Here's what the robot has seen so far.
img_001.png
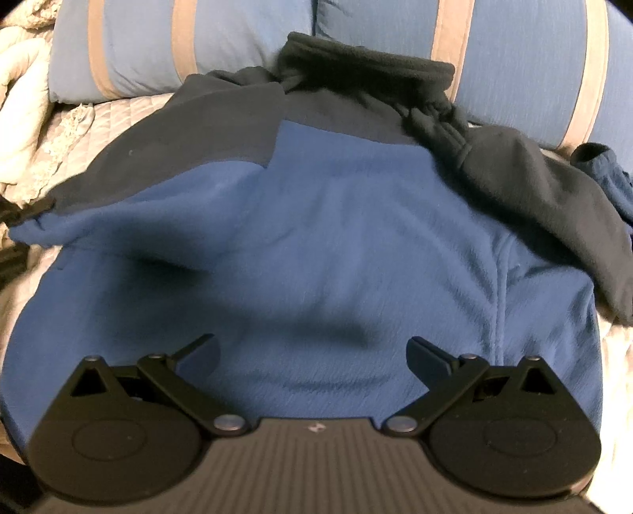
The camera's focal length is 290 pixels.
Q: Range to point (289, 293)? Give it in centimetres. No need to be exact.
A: 21
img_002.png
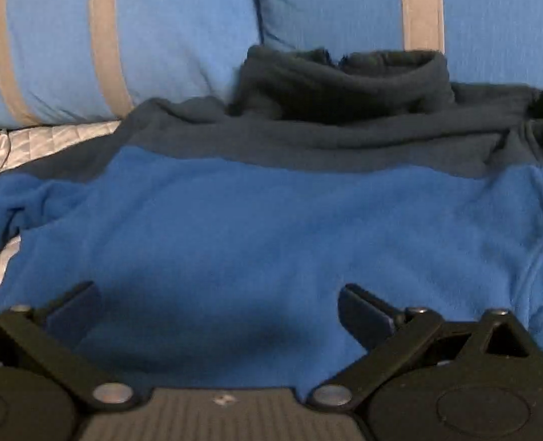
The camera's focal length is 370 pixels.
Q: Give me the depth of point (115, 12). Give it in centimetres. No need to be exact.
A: 38
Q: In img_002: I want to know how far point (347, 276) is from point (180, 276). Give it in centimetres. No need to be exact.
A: 12
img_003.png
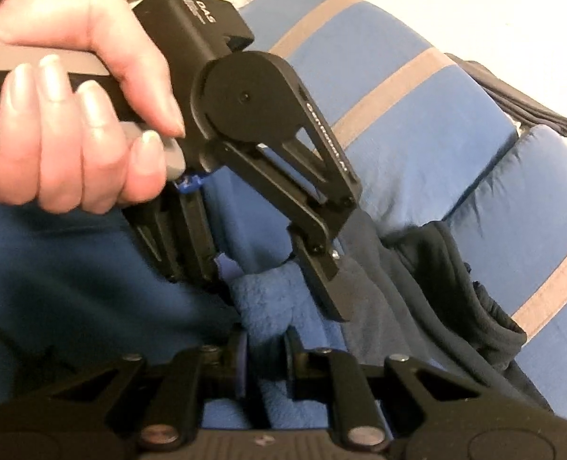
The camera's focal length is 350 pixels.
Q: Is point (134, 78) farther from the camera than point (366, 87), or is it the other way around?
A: point (366, 87)
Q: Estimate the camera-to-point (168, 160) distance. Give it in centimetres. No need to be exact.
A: 15
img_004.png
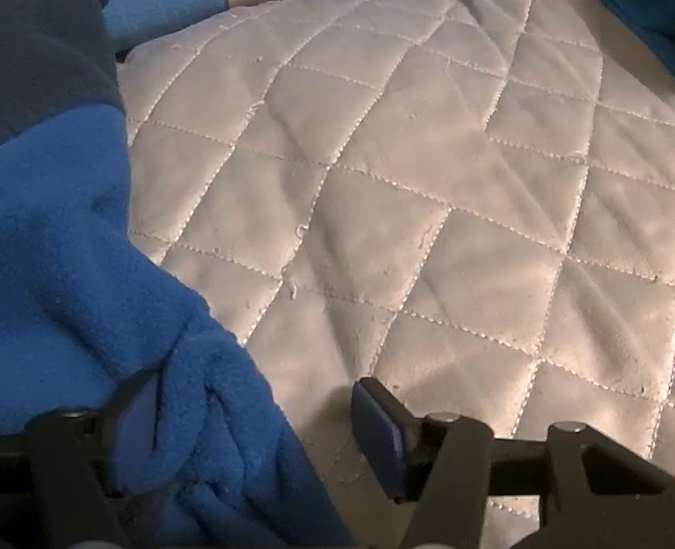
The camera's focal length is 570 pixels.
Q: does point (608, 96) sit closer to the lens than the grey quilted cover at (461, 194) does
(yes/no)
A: No.
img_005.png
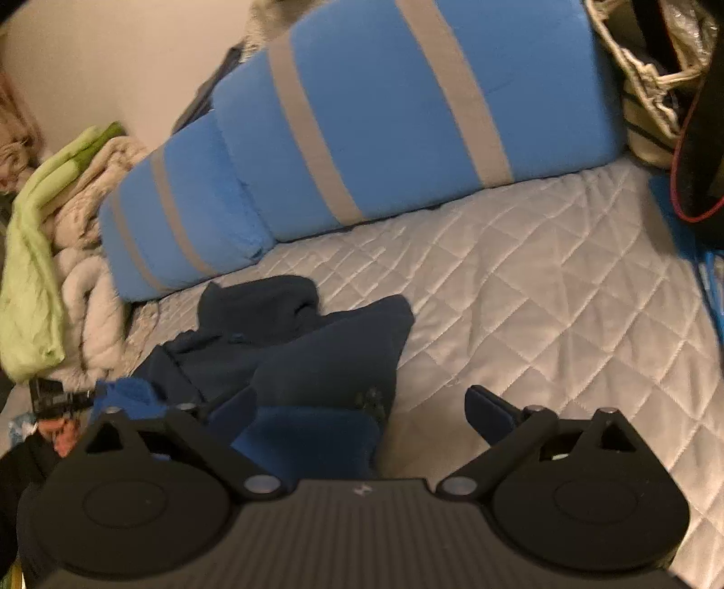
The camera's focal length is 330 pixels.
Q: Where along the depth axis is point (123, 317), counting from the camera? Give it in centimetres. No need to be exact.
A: 81
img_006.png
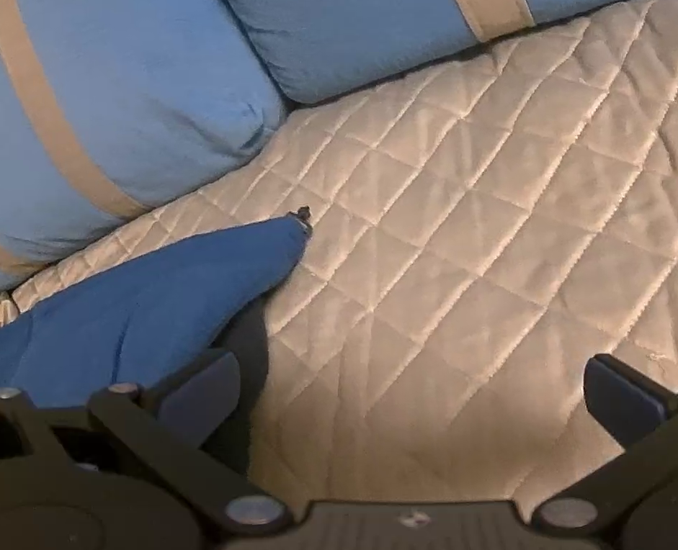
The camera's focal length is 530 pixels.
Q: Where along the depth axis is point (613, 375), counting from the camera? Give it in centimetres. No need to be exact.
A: 11
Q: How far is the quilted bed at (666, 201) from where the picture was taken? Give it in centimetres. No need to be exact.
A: 23
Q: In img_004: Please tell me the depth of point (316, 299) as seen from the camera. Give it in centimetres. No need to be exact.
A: 18
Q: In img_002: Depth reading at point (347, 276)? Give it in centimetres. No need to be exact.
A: 26
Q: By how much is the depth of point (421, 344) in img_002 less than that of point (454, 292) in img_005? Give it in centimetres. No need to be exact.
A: 23
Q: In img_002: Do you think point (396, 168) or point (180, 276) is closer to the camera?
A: point (180, 276)
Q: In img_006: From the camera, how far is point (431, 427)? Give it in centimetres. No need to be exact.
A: 24
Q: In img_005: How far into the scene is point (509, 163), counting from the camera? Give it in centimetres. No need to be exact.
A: 35
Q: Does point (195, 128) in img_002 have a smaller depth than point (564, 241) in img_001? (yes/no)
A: No.
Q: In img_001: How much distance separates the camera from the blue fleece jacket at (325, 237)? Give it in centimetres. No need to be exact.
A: 24
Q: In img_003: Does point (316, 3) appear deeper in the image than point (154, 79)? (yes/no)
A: Yes.
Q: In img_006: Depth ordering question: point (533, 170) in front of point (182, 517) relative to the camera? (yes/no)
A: No.
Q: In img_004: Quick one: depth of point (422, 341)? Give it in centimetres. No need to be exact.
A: 17
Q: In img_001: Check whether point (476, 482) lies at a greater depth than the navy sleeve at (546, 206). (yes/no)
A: No.
